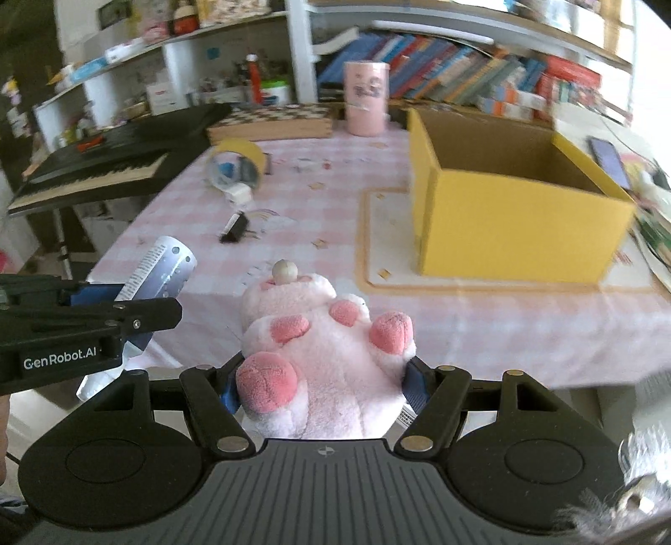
Taking 500 millimetres as the threshold, is the spot @ (235, 229) beyond it from the camera? Return a boolean.
false
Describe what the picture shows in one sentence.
A black gripper holds a pink plush toy in front of a table with a yellow box, a roll of tape and a pink cylindrical container on it, with a keyboard and shelves of books behind.
What's the depth to the chessboard box @ (273, 122) in millimetres? Just the number.
607
What's the range from the camera to the open yellow cardboard box @ (512, 210) in millimetres? Just the number.
234
How far is the keyboard @ (105, 168) from where the picture was taken in millimetres? Just the number.
658
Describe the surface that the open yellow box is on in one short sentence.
It is on a table covered with a pink and white checked cloth.
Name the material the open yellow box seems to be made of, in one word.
Cardboard
